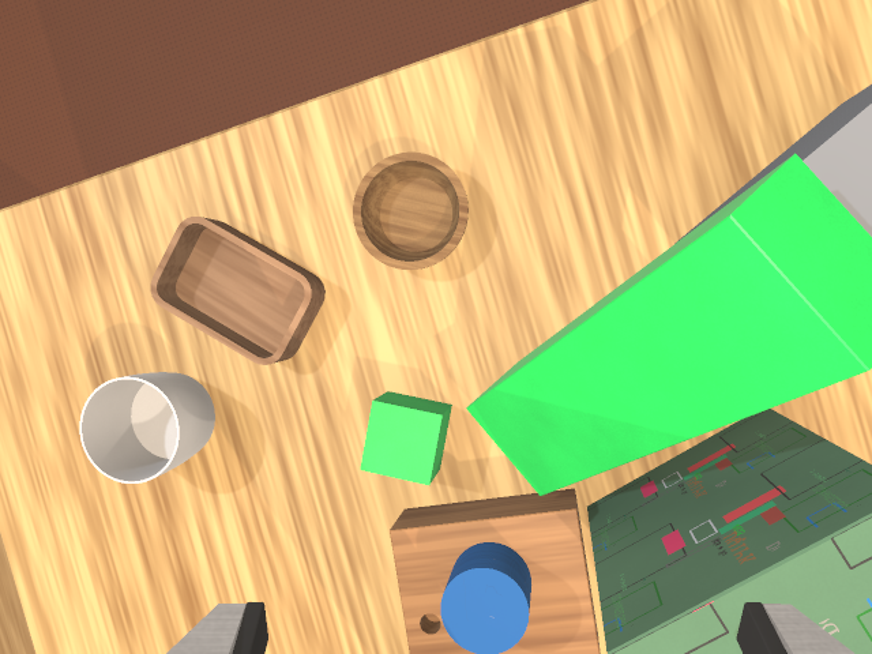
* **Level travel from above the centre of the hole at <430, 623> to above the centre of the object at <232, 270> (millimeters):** 184 mm
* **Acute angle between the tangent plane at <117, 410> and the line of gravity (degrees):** 4°
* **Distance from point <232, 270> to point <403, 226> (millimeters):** 92 mm
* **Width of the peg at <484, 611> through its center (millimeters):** 37 mm
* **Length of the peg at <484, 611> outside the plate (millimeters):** 33 mm
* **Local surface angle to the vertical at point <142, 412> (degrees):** 90°
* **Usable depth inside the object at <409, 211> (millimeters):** 17 mm
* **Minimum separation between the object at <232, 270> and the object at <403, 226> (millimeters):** 31 mm
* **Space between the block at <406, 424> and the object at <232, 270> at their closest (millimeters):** 51 mm
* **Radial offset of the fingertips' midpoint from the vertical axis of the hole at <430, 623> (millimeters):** 119 mm
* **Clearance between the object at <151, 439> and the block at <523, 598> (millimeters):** 106 mm
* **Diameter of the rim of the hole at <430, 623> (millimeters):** 10 mm
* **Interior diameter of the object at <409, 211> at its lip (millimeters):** 47 mm
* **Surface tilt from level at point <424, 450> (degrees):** 0°
